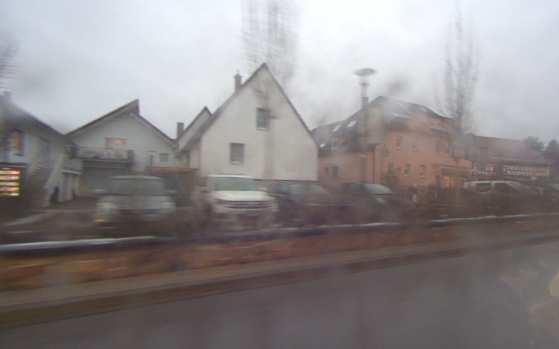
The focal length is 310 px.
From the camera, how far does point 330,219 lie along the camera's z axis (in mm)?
6394

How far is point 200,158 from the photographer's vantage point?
64.7 ft

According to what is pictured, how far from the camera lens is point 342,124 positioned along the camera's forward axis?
38.3 meters

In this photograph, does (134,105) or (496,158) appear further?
(496,158)

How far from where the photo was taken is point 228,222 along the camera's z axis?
6.34 metres

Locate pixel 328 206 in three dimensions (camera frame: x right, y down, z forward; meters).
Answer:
(1.13, 0.70, 7.09)

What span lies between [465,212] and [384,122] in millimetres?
23031

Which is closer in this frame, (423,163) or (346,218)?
(346,218)

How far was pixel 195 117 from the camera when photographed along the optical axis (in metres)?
33.2

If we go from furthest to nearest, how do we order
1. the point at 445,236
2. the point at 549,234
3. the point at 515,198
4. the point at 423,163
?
the point at 423,163, the point at 515,198, the point at 549,234, the point at 445,236

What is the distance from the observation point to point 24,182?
8.15 meters

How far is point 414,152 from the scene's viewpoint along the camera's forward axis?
31.4 m

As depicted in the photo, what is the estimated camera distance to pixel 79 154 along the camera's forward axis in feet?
98.8

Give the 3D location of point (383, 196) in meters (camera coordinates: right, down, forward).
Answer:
(2.57, 0.52, 7.55)

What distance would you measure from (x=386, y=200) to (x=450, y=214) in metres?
2.40

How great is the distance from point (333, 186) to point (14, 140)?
16951 mm

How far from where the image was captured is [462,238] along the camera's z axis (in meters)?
7.50

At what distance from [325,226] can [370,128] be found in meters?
3.98

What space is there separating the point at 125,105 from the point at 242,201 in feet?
94.8

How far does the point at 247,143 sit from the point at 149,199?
15.5m

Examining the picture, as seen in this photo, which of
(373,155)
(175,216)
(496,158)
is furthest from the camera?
(496,158)

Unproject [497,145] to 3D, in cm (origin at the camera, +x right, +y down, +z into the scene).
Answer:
(3976, -508, 5563)

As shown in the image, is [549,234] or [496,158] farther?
[496,158]
